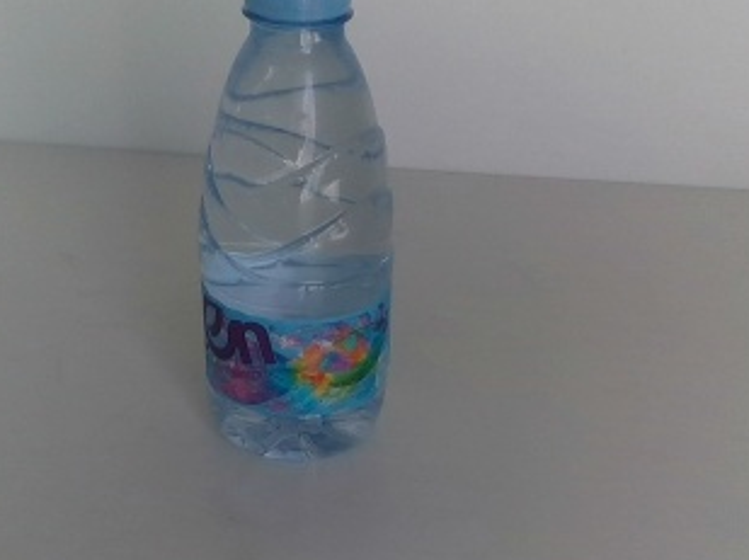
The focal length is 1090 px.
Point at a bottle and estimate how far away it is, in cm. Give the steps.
Location: (294, 202)
Edges: (202, 206), (391, 206)
Size in the image = 391 - 202 = 189 px
Actual size ≈ 6.2 cm
Distance from the camera = focal length · actual size / size in the image = 1090 · 6.2 / 189 = 35.8 cm
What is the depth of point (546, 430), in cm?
41.6
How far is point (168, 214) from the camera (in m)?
0.578
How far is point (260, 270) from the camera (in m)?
0.348
